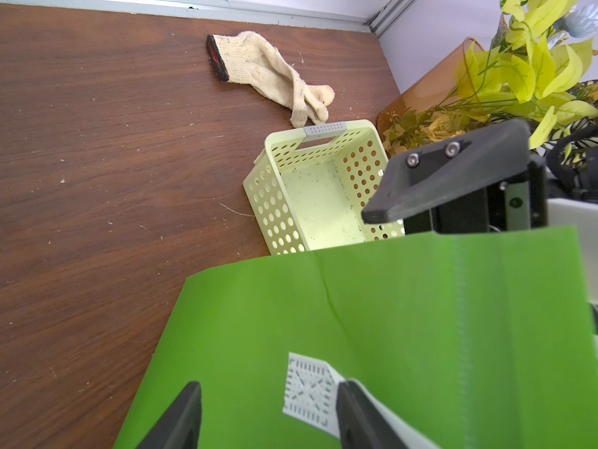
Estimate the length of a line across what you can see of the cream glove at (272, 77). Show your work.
Physical size ≈ 21.0 cm
Edges: (208, 36), (327, 113)
Size in the image = √((327 - 208)² + (113 - 36)²) = 142 px
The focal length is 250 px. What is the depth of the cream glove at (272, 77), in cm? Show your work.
Distance = focal length · physical size / size in the image = 250 · 21.0 / 142 = 37.0 cm
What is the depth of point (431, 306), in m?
0.08
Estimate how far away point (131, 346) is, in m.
0.24
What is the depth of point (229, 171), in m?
0.33
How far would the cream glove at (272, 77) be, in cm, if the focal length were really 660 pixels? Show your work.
Distance = focal length · physical size / size in the image = 660 · 21.0 / 142 = 97.6 cm
